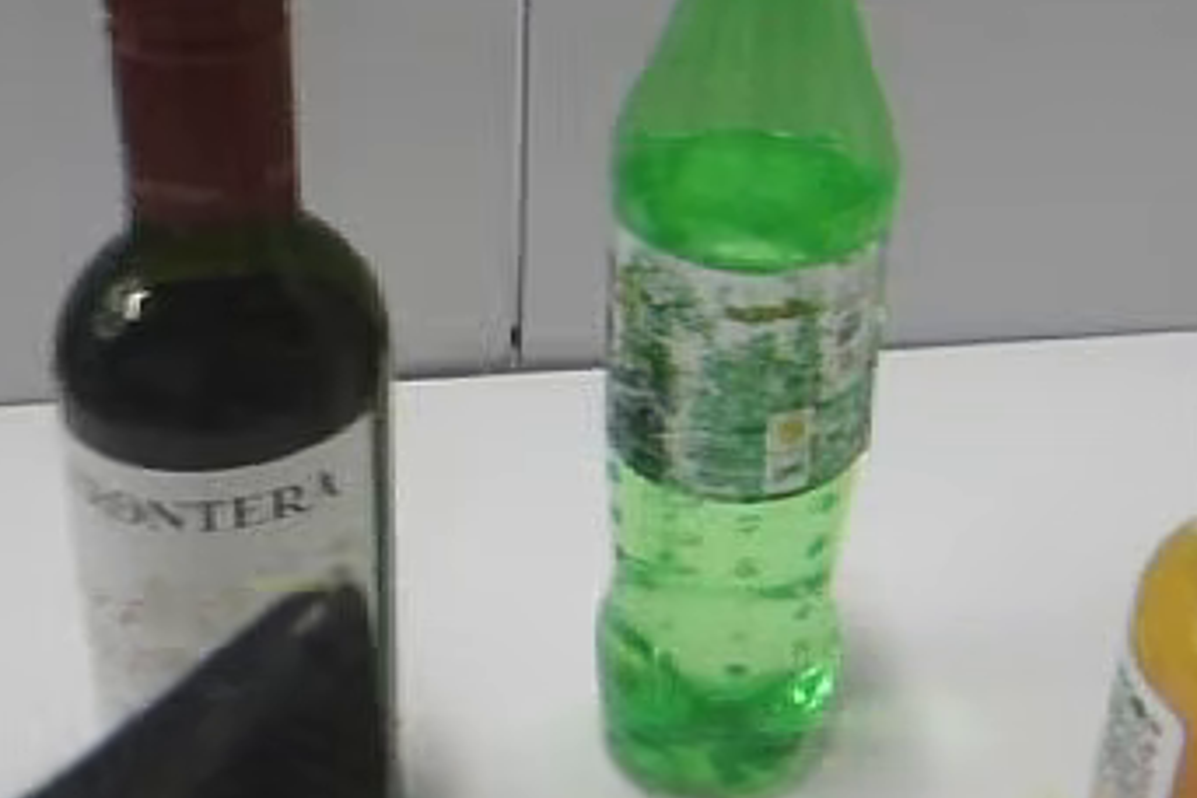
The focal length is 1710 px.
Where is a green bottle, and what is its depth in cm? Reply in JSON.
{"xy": [750, 316], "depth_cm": 36.0}
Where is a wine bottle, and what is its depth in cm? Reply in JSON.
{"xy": [225, 351], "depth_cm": 32.4}
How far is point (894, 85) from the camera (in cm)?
58.7
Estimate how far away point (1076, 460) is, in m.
0.581
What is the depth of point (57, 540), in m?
0.519
